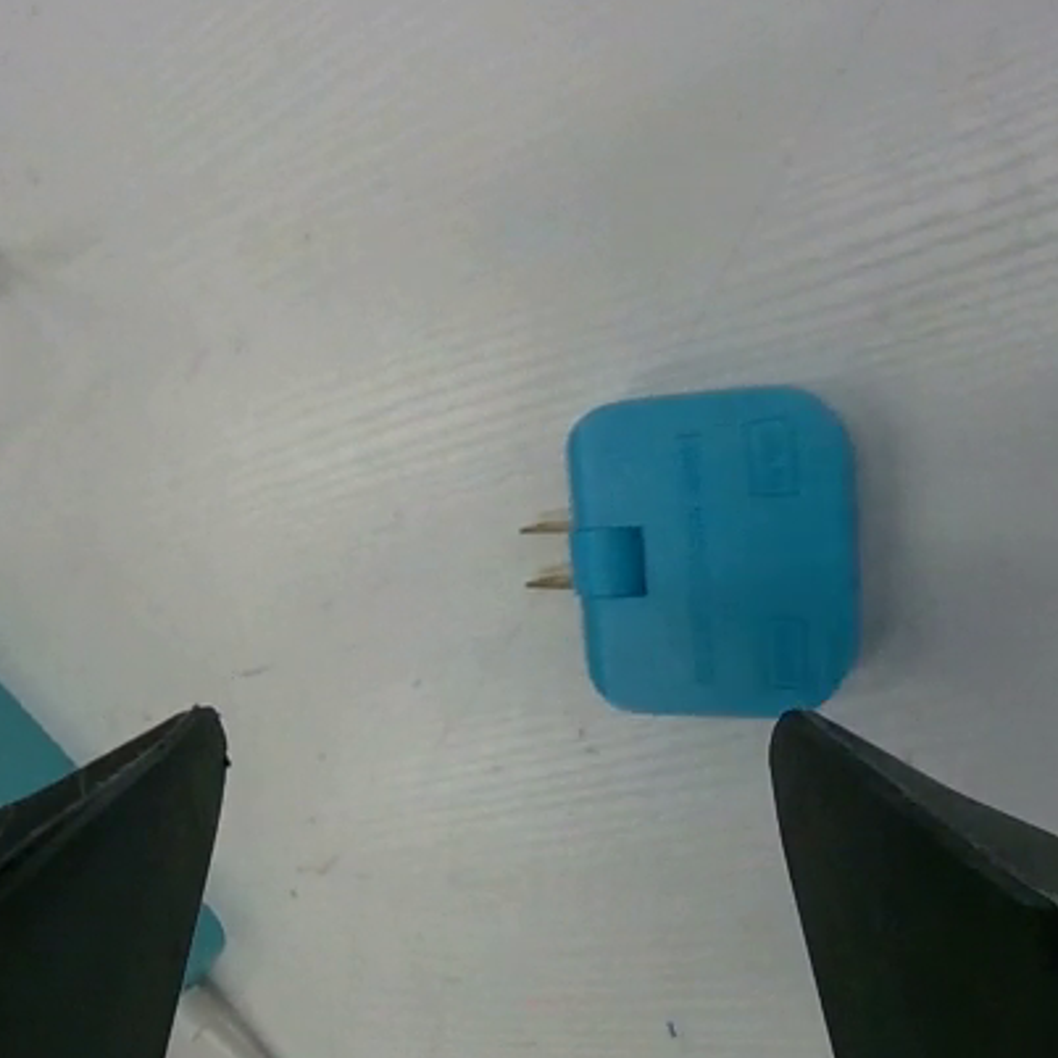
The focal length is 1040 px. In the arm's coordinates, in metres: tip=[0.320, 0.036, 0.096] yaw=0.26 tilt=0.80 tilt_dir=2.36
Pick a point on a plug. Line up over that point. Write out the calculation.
Plug: pixel (709, 530)
Going straight down, the gripper lands at: (660, 636)
Error right in the picture ~ 0.009 m
Error up in the picture ~ 0.023 m
Picture right, in the arm's axes = (cos(yaw), sin(yaw)) = (cos(0.26), sin(0.26)) = (0.966, 0.257)
Picture up, in the arm's axes = (-sin(yaw), cos(yaw)) = (-0.257, 0.966)
Move = error right * picture right + error up * picture up = 0.009 * (0.966, 0.257) + 0.023 * (-0.257, 0.966) = (0.003, 0.025) m
Goal = tip + move = (0.320, 0.036) + (0.003, 0.025) = (0.323, 0.061) m
Distance to move = sqrt(0.003**2 + 0.025**2) = 0.025 m
Lined up before the move (within 0.02 m)? 0.025 >= 0.02, so no
